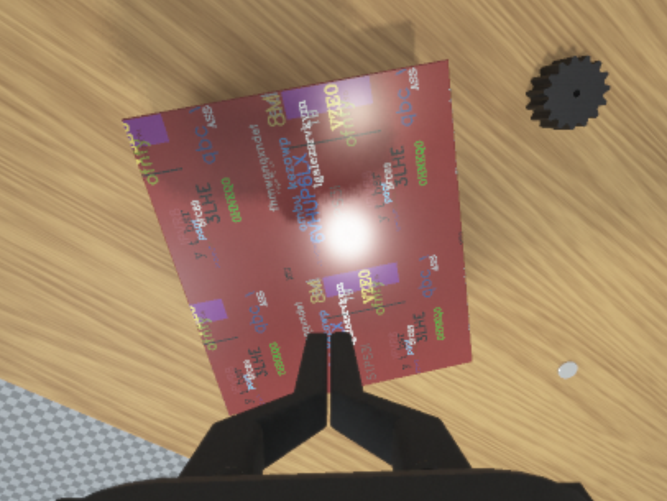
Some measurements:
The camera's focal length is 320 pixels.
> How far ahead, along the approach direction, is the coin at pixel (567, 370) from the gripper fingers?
0.167 metres
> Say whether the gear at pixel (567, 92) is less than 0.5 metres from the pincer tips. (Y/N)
Y
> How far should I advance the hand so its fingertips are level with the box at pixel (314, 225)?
0.078 metres
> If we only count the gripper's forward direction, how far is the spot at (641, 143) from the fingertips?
0.160 metres
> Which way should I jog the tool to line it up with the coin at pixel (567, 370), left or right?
Right
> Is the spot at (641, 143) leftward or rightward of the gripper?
Right
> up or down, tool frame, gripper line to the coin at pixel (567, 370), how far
Down 0.155 metres
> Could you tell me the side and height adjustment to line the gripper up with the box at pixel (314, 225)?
Left 0.009 metres, up 0.024 metres
